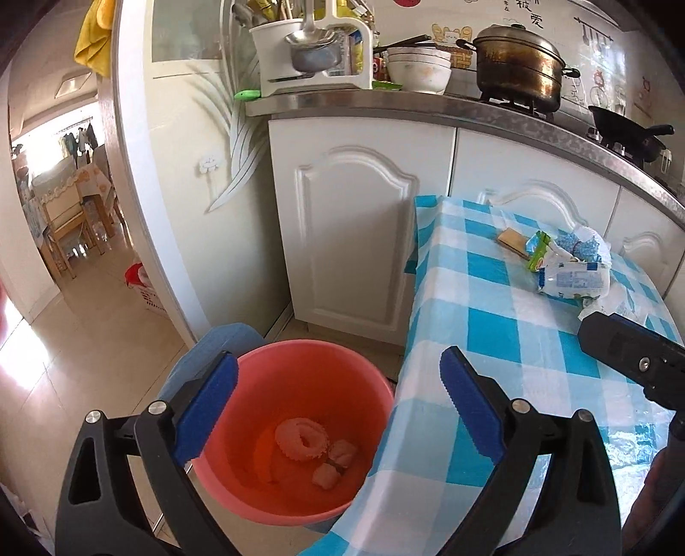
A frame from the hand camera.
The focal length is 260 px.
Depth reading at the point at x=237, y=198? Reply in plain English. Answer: From the look of it, the point at x=237, y=198 is 0.603m from the camera.
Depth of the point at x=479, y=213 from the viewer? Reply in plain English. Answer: The estimated depth of the point at x=479, y=213 from the camera is 0.418m.
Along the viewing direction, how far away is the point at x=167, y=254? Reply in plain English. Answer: The estimated depth of the point at x=167, y=254 from the camera is 0.409m.
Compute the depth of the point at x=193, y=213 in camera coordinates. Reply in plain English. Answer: Measured from the camera, the point at x=193, y=213 is 0.481m away.
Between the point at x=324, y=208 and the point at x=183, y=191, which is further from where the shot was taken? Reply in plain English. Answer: Between the point at x=324, y=208 and the point at x=183, y=191, the one that lies farther from the camera is the point at x=324, y=208.
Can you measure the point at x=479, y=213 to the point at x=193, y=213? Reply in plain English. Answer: The real-world distance between the point at x=479, y=213 and the point at x=193, y=213 is approximately 0.565m.
